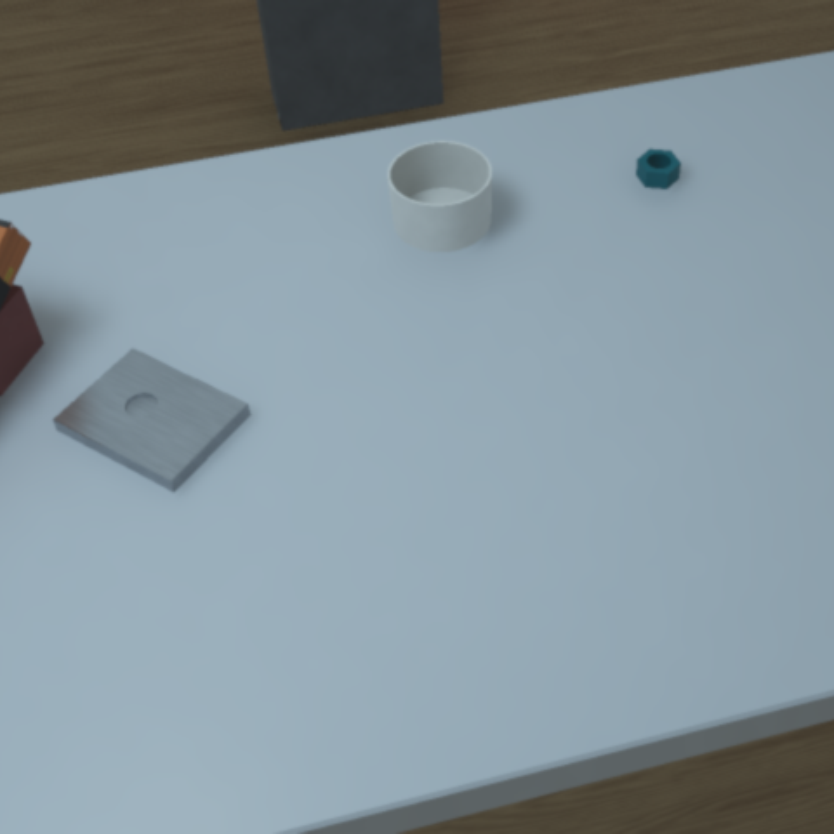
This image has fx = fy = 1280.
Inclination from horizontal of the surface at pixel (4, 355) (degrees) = 90
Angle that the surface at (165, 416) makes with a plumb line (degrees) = 89
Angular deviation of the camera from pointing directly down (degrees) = 42
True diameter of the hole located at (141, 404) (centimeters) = 2
